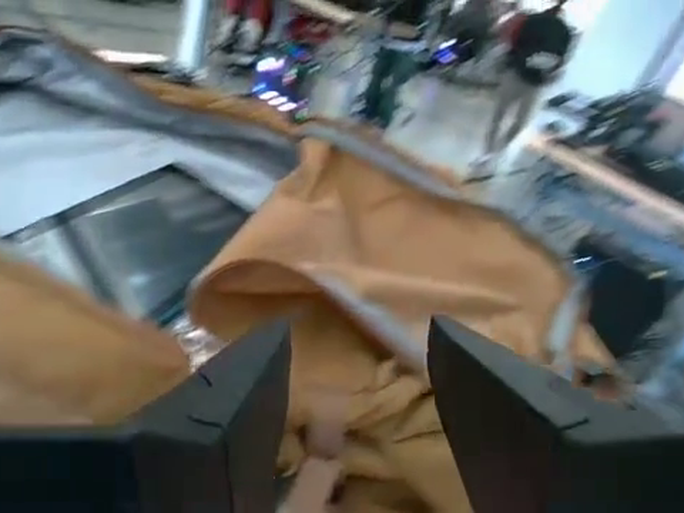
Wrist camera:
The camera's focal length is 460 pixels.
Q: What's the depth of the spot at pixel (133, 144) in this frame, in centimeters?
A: 36.8 cm.
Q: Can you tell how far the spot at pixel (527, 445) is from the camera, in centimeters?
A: 6.7 cm.
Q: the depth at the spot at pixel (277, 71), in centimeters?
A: 370.5 cm.
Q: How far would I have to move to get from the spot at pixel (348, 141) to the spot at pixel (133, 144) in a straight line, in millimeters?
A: 177 mm.
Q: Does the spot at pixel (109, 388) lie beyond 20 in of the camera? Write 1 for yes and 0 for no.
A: 0
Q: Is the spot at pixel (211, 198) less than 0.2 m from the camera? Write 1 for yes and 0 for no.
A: 0
